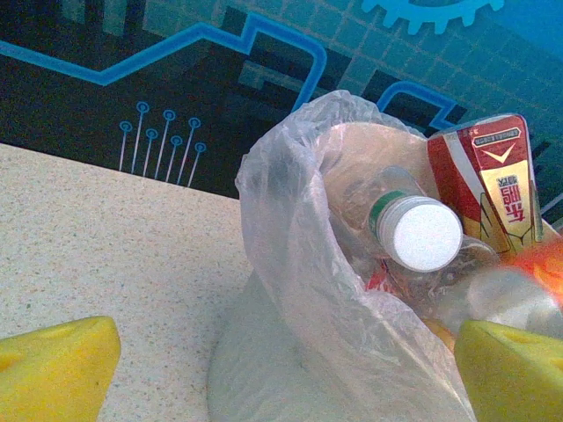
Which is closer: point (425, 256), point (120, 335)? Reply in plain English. That would be point (425, 256).
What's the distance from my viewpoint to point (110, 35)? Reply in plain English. It's roughly 413 mm from the lens.
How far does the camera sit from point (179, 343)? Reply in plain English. Point (179, 343) sits about 402 mm away.
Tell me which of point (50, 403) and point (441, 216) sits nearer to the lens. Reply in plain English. The nearer one is point (50, 403).
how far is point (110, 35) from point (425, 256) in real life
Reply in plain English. roughly 437 mm
